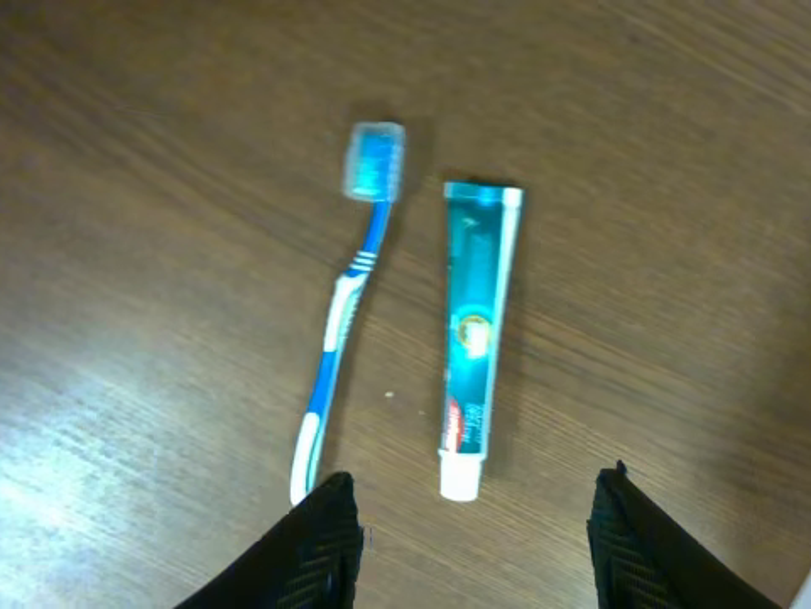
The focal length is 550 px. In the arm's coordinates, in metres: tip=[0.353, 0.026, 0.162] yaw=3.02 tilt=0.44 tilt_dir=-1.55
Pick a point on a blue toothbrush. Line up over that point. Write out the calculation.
Blue toothbrush: pixel (352, 305)
Spot straight below the gripper: (501, 369)
Offset right in the image ≈ -0.071 m
Offset up in the image ≈ 0.031 m
Image right, in the arm's axes = (cos(yaw), sin(yaw)) = (cos(3.02), sin(3.02)) = (-0.993, 0.121)
Image up, in the arm's axes = (-sin(yaw), cos(yaw)) = (-0.121, -0.993)
Move = offset right * image right + offset up * image up = -0.071 * (-0.993, 0.121) + 0.031 * (-0.121, -0.993) = (0.067, -0.039) m
New position = tip + move = (0.353, 0.026) + (0.067, -0.039) = (0.420, -0.013) m
Length of the move = sqrt(0.067^2 + (-0.039)^2) = 0.078 m
Lined up already (within 0.02 m)? 0.078 >= 0.02, so no
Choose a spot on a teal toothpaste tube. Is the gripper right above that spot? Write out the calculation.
Teal toothpaste tube: pixel (478, 322)
Spot straight below the gripper: (501, 369)
Offset right in the image ≈ -0.010 m
Offset up in the image ≈ 0.023 m
Image right, in the arm's axes = (cos(yaw), sin(yaw)) = (cos(3.02), sin(3.02)) = (-0.993, 0.121)
Image up, in the arm's axes = (-sin(yaw), cos(yaw)) = (-0.121, -0.993)
Move = offset right * image right + offset up * image up = -0.010 * (-0.993, 0.121) + 0.023 * (-0.121, -0.993) = (0.007, -0.024) m
New position = tip + move = (0.353, 0.026) + (0.007, -0.024) = (0.360, 0.002) m
Length of the move = sqrt(0.007^2 + (-0.024)^2) = 0.025 m
Lined up (within 0.02 m)? 0.025 >= 0.02, so no
